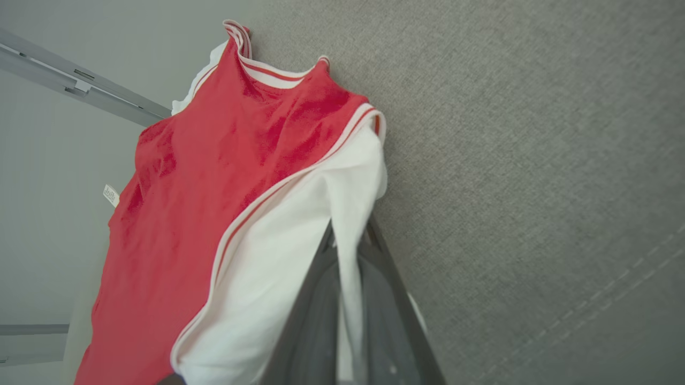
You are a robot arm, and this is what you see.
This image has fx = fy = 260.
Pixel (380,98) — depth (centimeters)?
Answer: 16 centimeters
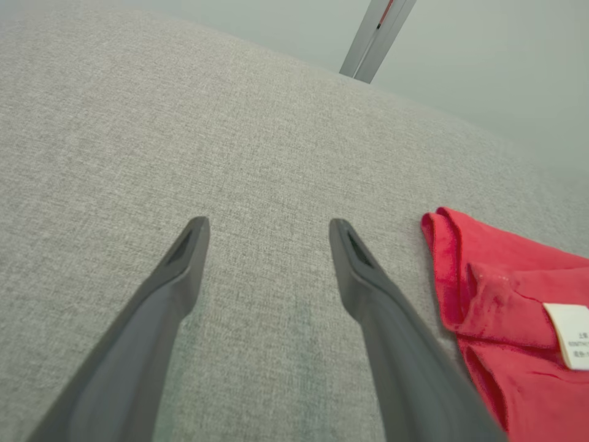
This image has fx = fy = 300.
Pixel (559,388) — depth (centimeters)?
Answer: 14 centimeters
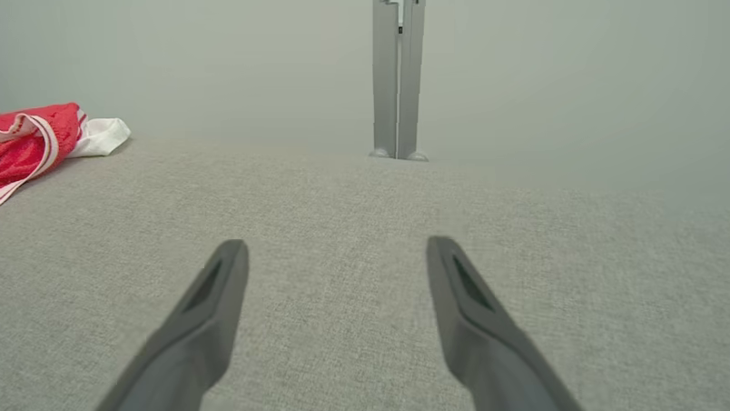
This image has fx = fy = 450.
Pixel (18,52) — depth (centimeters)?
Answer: 86 centimeters
